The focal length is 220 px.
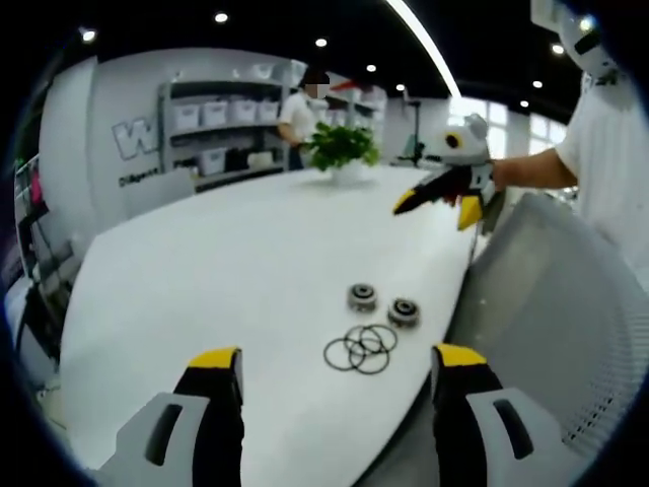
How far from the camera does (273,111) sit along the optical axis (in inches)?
80.77

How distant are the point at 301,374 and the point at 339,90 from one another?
401.0cm

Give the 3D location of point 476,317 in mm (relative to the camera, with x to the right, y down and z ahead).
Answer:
(201, 95, 242)

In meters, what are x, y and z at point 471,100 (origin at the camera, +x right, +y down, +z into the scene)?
(3.148, -3.358, 3.262)

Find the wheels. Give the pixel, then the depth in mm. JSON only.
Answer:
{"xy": [361, 296], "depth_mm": 274}

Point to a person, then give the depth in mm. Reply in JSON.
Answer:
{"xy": [301, 112], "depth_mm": 1643}

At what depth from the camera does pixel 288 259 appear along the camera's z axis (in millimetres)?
394

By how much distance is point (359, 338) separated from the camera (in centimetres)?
23.7

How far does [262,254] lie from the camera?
0.412 metres

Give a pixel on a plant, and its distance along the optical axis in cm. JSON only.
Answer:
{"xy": [340, 147], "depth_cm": 85.2}

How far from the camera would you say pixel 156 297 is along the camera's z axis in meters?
0.274

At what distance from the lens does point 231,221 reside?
22.84 inches

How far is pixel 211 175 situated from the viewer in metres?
2.005

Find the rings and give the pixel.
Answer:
(359, 347)

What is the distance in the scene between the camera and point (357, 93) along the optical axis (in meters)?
2.999

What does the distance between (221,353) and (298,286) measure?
23.4 cm

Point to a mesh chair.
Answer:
[549, 304]

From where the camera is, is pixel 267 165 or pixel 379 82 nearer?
pixel 267 165

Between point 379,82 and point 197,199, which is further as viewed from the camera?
point 379,82

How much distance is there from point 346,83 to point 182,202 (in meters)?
3.720

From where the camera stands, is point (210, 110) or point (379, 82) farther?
point (379, 82)

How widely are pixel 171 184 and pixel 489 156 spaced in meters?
1.385
